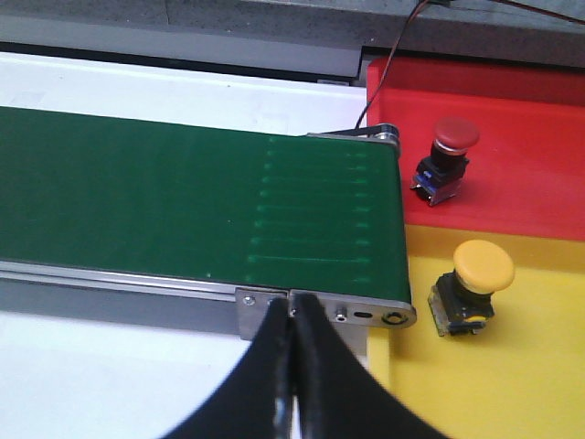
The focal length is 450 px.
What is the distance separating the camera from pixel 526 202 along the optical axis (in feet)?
1.391

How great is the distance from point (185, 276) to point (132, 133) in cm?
14.9

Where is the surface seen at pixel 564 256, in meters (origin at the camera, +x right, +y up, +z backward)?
(0.217, -0.037, -0.364)

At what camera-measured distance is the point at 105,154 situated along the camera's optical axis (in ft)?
1.152

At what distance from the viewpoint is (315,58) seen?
52.9 centimetres

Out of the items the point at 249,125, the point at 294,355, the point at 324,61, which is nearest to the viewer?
the point at 294,355

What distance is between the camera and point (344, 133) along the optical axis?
0.388 m

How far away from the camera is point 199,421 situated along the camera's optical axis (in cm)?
6.5

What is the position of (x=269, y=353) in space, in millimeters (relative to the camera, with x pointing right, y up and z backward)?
(-5, -27, -85)

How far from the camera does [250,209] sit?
32.0 centimetres

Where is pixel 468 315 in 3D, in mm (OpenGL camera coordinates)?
(117, -71, -304)

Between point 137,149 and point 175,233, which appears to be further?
point 137,149

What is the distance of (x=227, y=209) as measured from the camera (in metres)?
0.320

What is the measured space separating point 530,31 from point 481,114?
0.094m

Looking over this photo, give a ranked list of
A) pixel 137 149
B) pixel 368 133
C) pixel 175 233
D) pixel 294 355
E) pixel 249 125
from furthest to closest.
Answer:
pixel 249 125
pixel 368 133
pixel 137 149
pixel 175 233
pixel 294 355

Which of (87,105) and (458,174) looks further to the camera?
(87,105)

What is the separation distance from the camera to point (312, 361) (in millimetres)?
82

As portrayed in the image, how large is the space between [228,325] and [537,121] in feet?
1.336

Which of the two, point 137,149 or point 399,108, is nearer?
point 137,149

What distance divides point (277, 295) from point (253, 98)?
0.992ft

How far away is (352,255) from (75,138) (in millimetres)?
239

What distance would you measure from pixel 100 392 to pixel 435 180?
308 millimetres

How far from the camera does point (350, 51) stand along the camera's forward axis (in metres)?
0.514
